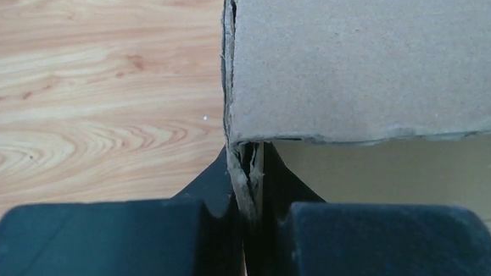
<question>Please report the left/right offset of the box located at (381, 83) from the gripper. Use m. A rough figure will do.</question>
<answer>right by 0.03 m</answer>
